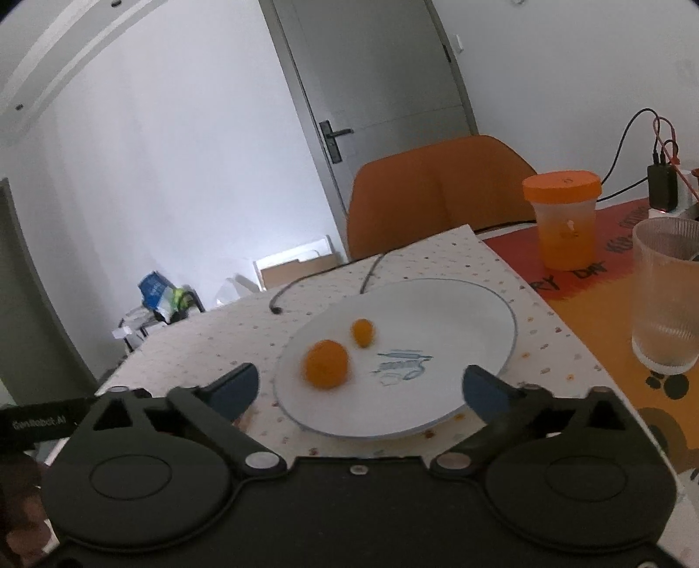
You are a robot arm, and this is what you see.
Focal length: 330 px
<question>The small orange at <326, 363> doesn't move. Which way, right or left, does the orange-lidded jar need to travel in the image to reach it?
A: left
B: right</question>
<answer>A</answer>
<question>Would a person carrying the small orange at <326, 363> over to the white plate at <435, 328> have to move it toward the right or the left side of the photo?
A: right
B: left</question>
<answer>A</answer>
<question>Do you think the small orange at <326, 363> is narrow enough for the gripper fingers if they open to 58 mm?
A: No
B: Yes</question>
<answer>B</answer>
